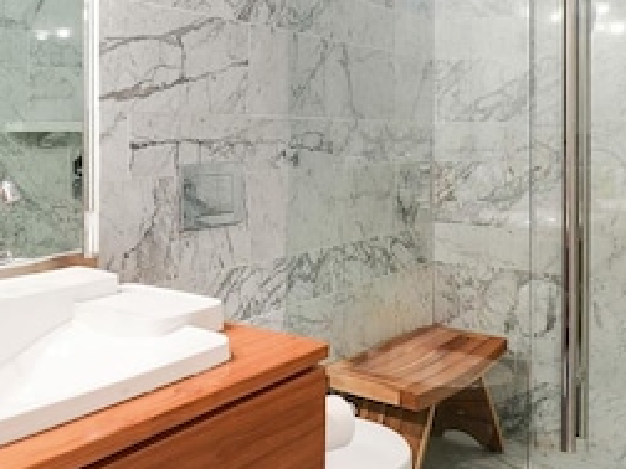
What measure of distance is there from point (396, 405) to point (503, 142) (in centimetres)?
72

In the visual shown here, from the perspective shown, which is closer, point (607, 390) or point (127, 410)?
point (127, 410)

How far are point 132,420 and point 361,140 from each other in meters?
1.34

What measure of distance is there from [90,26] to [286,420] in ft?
2.84

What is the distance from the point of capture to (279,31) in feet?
6.87

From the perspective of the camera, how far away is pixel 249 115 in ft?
6.61

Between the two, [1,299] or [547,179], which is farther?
[547,179]

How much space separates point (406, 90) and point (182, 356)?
117 cm

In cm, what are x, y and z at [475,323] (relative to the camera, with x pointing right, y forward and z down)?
(40, 210, 21)

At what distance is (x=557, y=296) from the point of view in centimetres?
201

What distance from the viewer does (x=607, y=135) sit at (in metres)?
1.92

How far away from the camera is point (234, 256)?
2.02 m

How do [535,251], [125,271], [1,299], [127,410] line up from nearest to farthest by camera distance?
[127,410], [1,299], [125,271], [535,251]

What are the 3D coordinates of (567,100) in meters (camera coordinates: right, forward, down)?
(0.60, 1.92, -0.33)

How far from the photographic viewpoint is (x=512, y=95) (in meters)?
1.97

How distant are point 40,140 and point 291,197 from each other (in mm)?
837

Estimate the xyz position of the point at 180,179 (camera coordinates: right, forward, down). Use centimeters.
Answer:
(-31, 181, -13)

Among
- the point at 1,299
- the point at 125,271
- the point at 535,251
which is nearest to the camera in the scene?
the point at 1,299

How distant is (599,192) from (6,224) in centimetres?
135

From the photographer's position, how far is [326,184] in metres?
2.22

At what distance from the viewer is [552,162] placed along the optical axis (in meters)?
1.96

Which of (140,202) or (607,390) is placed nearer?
(140,202)

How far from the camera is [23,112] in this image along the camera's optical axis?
147 centimetres
